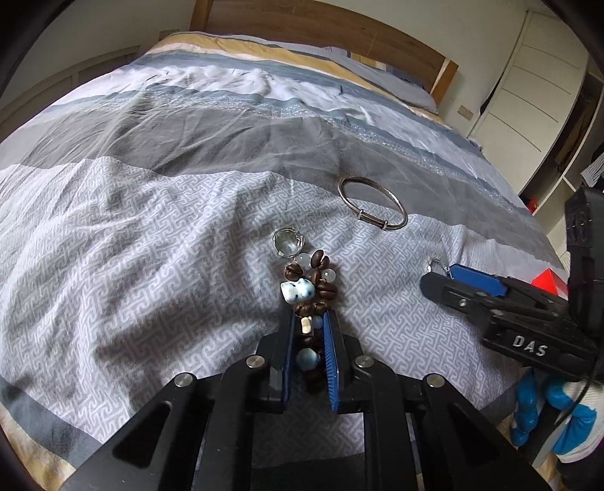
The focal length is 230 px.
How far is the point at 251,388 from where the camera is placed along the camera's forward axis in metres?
0.064

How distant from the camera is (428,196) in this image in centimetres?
24.7

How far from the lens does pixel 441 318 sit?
0.135 metres

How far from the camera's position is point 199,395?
6.1cm

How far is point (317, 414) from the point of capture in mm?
84

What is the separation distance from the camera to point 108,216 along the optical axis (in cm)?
10.5

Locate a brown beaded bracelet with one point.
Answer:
[311,291]

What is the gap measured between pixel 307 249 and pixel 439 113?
203.5cm

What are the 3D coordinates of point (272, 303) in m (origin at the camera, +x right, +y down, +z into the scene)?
(-0.017, 0.022, 0.109)

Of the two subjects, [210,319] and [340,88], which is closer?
[210,319]

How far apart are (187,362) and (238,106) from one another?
0.312m

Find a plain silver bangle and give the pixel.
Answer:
[372, 201]

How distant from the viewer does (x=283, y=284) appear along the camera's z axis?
11.6 cm

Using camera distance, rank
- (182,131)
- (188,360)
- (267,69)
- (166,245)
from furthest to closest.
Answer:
(267,69)
(182,131)
(166,245)
(188,360)

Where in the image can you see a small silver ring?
(288, 241)

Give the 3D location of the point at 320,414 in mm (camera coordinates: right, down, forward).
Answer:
(6, 68, 84)

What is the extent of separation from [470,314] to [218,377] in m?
0.138

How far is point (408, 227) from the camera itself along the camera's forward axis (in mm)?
190

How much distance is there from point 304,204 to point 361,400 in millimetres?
130

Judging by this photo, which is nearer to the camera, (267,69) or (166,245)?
(166,245)
